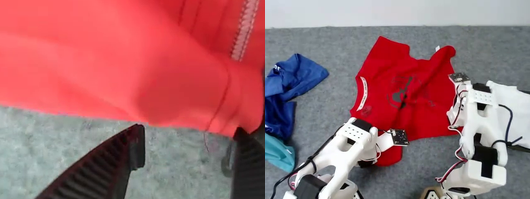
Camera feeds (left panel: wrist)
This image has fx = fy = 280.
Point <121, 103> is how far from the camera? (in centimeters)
13.8 centimeters.

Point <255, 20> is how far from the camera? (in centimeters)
11.4 centimeters.

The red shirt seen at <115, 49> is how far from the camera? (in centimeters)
12.6 centimeters.

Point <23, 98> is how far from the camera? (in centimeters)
15.2 centimeters.

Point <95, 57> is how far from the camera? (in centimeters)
13.1 centimeters.

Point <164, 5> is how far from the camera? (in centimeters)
11.8 centimeters.

